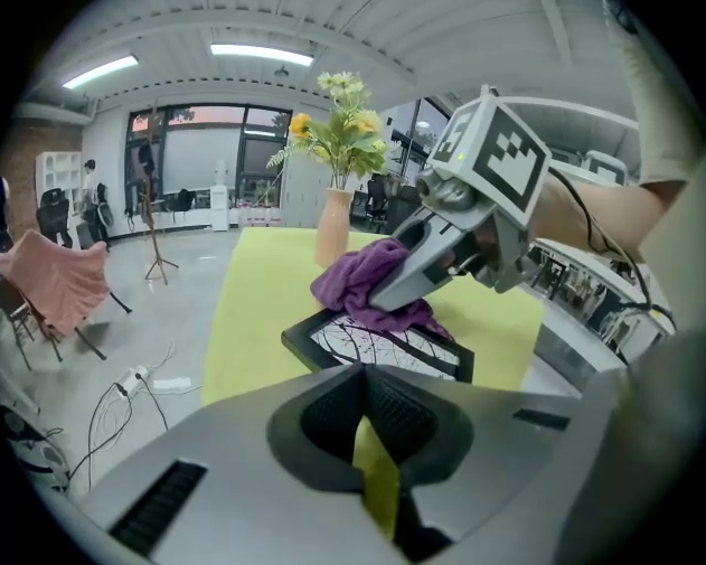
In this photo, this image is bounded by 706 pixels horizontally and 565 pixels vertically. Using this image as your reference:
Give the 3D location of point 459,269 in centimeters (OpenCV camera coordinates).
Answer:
(9.0, -1.1, 12.9)

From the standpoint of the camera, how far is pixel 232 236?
2.578 meters

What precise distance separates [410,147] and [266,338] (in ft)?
19.773

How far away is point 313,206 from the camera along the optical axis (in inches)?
129.27

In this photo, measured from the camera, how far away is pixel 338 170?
0.260m

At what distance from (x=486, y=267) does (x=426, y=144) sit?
6.531 metres

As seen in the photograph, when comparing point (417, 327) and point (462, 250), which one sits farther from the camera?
point (417, 327)

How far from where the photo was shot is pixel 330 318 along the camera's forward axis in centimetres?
16.8

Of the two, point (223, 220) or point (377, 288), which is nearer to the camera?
point (377, 288)

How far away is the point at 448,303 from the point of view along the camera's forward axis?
266 millimetres

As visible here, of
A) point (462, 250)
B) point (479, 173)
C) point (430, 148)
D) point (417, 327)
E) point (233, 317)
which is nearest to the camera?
point (479, 173)

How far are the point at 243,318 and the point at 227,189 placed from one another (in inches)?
145.41

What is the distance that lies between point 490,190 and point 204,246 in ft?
10.167

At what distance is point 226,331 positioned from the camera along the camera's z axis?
0.134 m

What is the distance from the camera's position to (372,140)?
234 mm

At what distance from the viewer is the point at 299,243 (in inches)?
15.39

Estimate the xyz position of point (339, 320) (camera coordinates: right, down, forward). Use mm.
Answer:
(-14, 39, 169)

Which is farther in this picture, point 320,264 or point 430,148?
point 430,148

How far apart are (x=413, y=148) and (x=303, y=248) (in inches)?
233.22

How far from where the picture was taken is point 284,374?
117 millimetres

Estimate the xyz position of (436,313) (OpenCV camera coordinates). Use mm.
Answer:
(124, 47, 232)

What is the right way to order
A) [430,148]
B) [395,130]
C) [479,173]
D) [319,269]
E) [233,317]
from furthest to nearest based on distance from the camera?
[430,148] → [395,130] → [319,269] → [233,317] → [479,173]

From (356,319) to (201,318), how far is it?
1.487 metres
